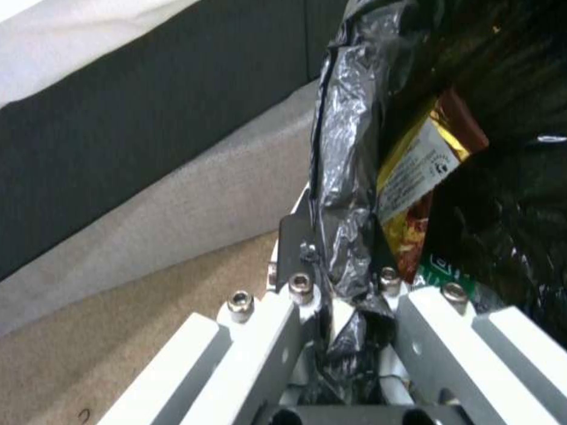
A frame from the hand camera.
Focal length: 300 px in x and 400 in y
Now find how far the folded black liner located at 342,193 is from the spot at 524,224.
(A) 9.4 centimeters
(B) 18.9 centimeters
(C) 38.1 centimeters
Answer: (B)
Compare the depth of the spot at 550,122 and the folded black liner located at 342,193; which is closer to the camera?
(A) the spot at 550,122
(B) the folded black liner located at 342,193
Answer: (B)
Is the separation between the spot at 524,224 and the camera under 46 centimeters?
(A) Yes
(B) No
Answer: (A)
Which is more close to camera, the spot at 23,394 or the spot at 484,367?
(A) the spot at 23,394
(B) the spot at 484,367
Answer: (B)
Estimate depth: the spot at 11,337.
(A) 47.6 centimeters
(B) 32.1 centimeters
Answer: (A)
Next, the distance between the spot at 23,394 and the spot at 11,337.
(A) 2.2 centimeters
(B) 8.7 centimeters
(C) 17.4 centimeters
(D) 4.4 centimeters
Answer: (B)
